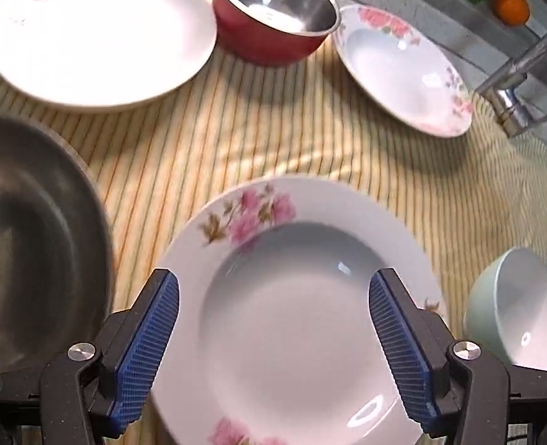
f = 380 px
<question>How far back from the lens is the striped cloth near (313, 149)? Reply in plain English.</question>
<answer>Estimated at 29.1 cm.</answer>
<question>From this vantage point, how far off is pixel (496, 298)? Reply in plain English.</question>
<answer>Around 23.5 cm.</answer>
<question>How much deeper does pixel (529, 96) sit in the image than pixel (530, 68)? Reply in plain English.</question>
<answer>Roughly 20.8 cm farther from the camera.</answer>
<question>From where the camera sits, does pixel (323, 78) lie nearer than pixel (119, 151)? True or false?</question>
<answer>False.</answer>
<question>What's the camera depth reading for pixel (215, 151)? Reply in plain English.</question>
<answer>Its depth is about 25.9 cm.</answer>
